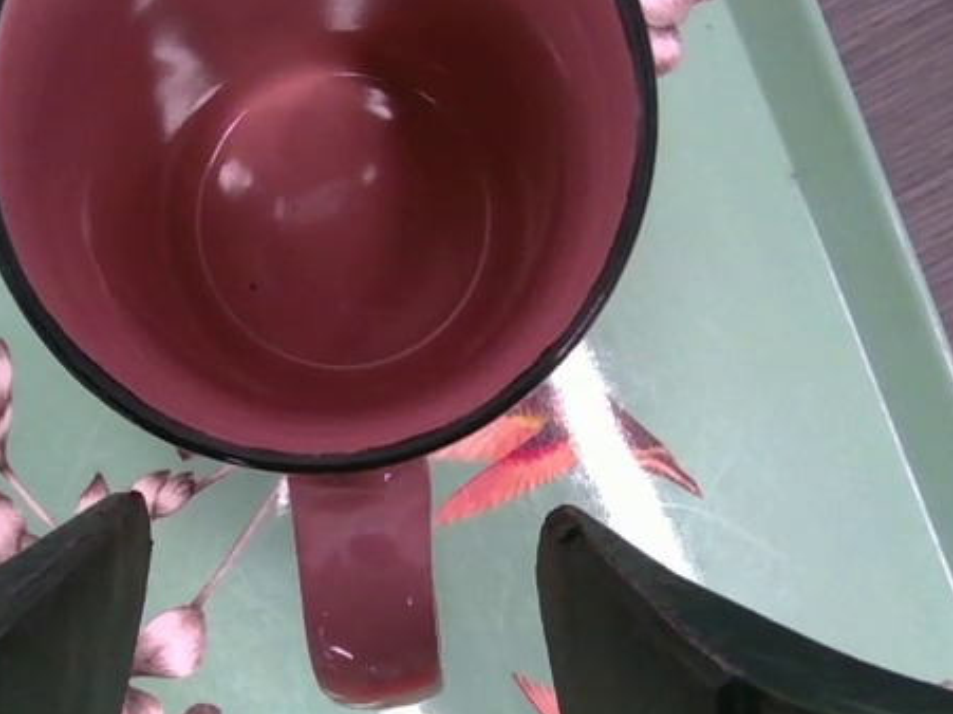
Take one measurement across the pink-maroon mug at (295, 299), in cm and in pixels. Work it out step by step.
Physical span ≈ 7.3 cm
Endpoints: (17, 299), (605, 299)
Apparent span = 605 − 17 = 588 px
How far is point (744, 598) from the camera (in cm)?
23.7
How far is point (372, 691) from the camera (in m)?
0.132
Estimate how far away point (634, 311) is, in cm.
23.1
